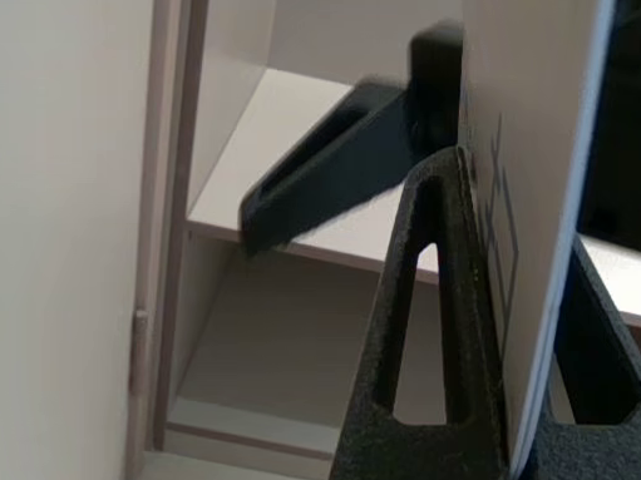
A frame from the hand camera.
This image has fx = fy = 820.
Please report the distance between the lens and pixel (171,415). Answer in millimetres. 1140 mm
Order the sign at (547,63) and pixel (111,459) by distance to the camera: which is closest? the sign at (547,63)
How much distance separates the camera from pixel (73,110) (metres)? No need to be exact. 0.61 m
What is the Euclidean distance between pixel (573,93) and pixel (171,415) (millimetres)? 1125 mm
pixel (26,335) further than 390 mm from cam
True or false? true
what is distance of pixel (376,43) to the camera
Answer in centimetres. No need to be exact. 129 cm
